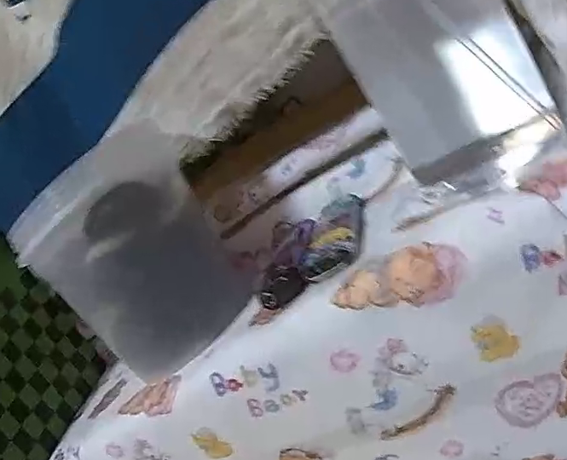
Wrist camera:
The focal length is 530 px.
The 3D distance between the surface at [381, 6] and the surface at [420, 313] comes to 129 mm.
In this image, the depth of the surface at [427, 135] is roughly 222 mm.
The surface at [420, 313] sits 182 mm from the camera.
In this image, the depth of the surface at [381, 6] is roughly 206 mm.
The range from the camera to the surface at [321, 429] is 209 mm.
